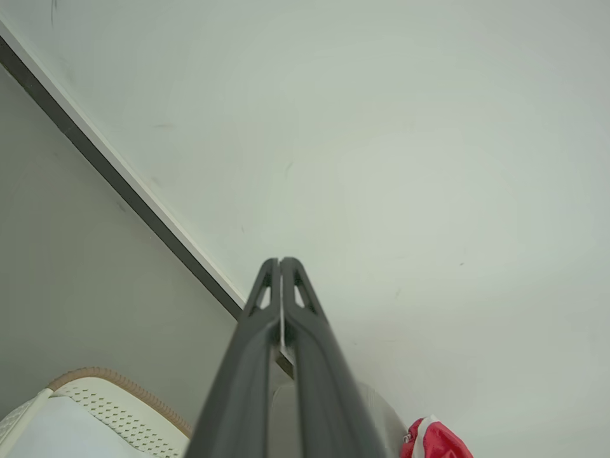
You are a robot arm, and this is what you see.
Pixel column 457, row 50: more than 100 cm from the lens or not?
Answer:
no
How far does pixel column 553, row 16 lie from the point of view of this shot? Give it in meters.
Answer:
0.498 m
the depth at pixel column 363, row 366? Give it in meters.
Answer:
0.957 m
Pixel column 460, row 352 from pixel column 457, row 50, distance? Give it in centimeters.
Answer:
76.7 cm
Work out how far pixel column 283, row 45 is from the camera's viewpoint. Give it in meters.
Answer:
0.528 m
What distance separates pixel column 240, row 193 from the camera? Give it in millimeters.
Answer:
669 mm
